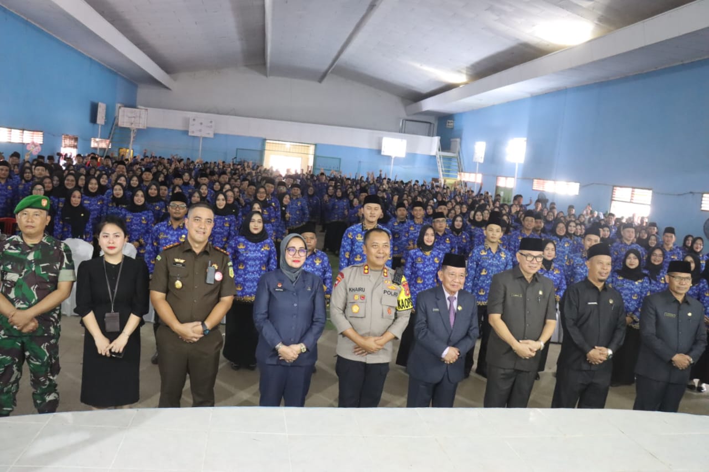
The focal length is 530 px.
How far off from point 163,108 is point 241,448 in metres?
24.5

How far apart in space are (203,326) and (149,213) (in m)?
3.70

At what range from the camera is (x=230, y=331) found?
4.77 metres

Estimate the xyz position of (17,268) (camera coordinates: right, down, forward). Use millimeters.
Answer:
(-1989, 193, 3127)

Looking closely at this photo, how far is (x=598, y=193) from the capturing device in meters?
13.6

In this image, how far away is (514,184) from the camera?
17625 millimetres

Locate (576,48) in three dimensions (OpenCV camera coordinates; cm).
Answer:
(507, -427, 1208)

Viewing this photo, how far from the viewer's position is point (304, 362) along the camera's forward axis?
10.9 feet

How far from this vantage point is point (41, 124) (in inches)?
566

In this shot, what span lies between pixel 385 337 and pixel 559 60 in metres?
11.6

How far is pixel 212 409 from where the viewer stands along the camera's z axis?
2330 mm

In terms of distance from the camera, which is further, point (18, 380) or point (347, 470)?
point (18, 380)

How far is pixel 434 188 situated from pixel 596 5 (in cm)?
814

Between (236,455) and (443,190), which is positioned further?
(443,190)

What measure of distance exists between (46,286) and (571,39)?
12.4 metres

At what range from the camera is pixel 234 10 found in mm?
15383

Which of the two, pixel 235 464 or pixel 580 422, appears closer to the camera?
pixel 235 464

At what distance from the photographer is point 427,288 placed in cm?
493

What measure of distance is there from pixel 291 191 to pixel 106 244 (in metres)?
7.50

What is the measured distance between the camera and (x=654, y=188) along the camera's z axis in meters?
11.8

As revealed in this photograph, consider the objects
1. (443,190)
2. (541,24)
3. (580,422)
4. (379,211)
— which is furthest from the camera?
(443,190)

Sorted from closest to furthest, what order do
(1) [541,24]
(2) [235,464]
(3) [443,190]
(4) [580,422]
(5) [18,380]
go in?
(2) [235,464]
(4) [580,422]
(5) [18,380]
(1) [541,24]
(3) [443,190]

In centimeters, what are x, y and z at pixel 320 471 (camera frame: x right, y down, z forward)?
(-12, 85, 192)
